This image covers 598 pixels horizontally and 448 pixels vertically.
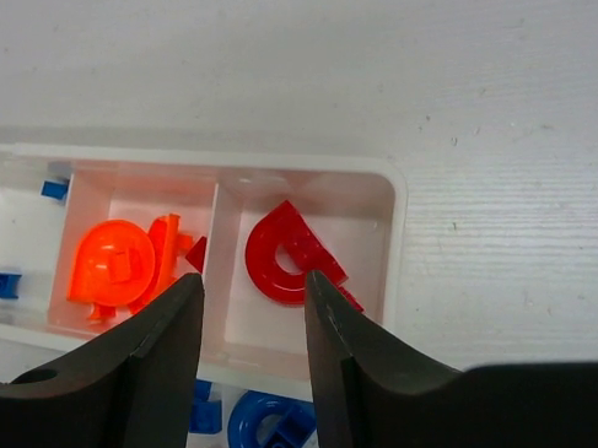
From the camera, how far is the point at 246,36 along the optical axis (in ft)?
0.97

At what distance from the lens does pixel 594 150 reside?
23.9cm

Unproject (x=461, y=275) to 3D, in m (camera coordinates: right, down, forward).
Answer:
(0.079, 0.025, 0.243)

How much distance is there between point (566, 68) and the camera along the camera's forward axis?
0.816 feet

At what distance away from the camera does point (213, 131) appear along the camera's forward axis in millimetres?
289

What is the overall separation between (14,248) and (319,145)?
0.690 feet

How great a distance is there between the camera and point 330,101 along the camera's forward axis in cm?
27.5

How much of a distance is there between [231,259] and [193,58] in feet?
0.44

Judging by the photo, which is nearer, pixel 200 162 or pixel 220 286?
pixel 200 162

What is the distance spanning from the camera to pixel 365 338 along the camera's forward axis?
0.302 feet

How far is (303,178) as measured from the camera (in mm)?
217

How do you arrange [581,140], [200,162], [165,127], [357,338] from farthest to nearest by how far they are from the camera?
[165,127] → [581,140] → [200,162] → [357,338]

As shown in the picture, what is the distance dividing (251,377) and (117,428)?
0.14 metres

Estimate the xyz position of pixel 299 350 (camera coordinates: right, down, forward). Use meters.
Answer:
(0.000, 0.065, 0.250)

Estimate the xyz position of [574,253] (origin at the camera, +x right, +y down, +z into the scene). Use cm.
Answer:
(12.9, 1.4, 23.4)

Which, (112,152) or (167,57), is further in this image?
(167,57)

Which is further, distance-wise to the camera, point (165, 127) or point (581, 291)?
point (165, 127)

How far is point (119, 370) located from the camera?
75 mm

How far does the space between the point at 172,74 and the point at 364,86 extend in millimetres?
122

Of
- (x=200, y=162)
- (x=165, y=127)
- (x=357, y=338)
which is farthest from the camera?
(x=165, y=127)

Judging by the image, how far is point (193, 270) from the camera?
268 millimetres

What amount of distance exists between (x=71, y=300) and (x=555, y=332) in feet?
0.80

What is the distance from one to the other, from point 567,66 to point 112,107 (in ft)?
0.86
